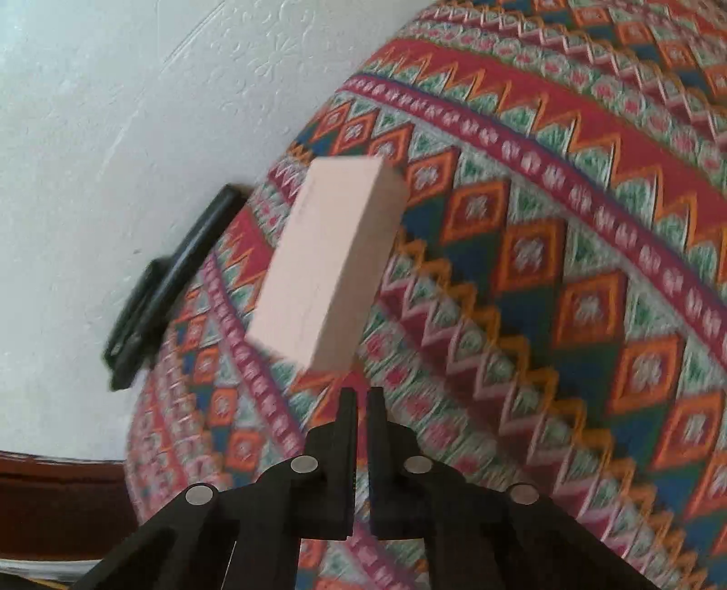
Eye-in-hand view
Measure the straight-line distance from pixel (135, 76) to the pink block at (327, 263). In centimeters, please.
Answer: 29.1 cm.
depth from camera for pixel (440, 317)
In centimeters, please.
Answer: 17.0 cm.
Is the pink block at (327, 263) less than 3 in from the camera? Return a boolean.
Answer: False
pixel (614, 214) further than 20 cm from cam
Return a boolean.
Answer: False
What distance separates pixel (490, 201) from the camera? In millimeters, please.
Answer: 168 mm.
